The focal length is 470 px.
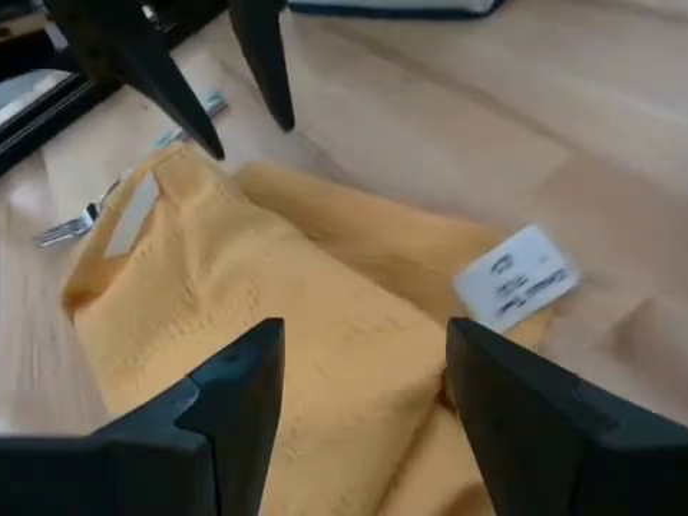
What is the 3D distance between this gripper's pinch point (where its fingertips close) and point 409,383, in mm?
105

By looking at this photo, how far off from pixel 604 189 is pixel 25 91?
669 millimetres

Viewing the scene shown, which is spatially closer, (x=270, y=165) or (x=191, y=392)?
(x=191, y=392)

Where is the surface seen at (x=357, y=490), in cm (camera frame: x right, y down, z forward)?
(0.6, 10.0, 19.8)

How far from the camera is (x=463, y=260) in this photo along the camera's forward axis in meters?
0.26

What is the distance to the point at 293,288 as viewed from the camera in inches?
9.87

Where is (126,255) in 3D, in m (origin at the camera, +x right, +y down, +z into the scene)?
(-0.148, -0.001, 0.309)

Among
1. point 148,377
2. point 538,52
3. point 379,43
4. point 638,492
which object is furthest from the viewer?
point 379,43

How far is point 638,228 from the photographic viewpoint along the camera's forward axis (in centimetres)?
23.9

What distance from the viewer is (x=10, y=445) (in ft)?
0.11

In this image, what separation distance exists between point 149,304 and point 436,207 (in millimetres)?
189

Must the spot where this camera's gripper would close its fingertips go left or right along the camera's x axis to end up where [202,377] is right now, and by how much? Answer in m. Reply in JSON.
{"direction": "left", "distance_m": 0.028}

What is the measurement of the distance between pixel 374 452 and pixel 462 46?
0.31 meters

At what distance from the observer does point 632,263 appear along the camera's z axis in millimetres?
231

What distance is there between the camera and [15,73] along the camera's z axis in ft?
0.65

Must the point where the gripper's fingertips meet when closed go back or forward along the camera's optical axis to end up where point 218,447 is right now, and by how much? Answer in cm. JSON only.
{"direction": "back", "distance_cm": 5.4}

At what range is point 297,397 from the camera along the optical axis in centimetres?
21.8

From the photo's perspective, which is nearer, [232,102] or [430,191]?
[430,191]

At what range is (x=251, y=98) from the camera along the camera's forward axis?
17.19 inches

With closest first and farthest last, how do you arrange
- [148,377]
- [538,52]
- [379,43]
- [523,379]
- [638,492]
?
[638,492] < [523,379] < [148,377] < [538,52] < [379,43]

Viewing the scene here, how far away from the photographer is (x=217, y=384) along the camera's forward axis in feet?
0.22

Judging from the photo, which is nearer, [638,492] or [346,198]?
[638,492]

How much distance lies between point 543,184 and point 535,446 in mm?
231

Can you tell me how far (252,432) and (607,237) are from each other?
0.23 meters

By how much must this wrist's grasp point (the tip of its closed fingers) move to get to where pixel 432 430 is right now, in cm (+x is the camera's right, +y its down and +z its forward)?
(3.4, 6.2, 10.6)

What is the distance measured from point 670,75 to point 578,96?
0.163 feet

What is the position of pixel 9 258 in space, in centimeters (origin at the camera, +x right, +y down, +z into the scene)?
(-32.9, 0.1, 44.0)
